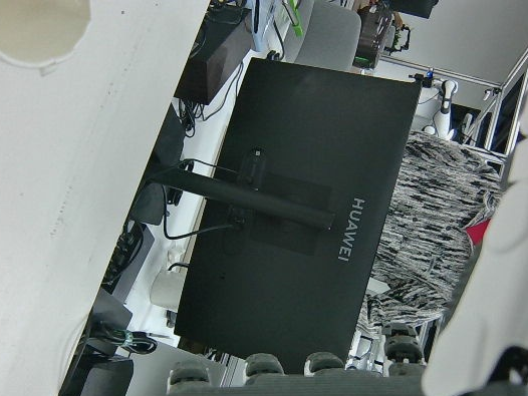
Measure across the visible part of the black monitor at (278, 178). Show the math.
Actual size: about 52.4 cm
Opposite edges: (230, 353), (310, 67)
Size in pixels = sqrt((310 - 230)^2 + (353 - 67)^2) = 297 px
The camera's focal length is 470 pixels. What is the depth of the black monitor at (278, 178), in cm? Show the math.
Depth = focal length * actual size / size in pixels = 470 * 52.4 / 297 = 82.9 cm
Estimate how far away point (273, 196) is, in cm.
72.9
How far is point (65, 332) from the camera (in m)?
0.56
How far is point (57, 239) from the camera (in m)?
0.49
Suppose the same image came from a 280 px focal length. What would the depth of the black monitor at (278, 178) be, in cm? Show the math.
Depth = focal length * actual size / size in pixels = 280 * 52.4 / 297 = 49.4 cm
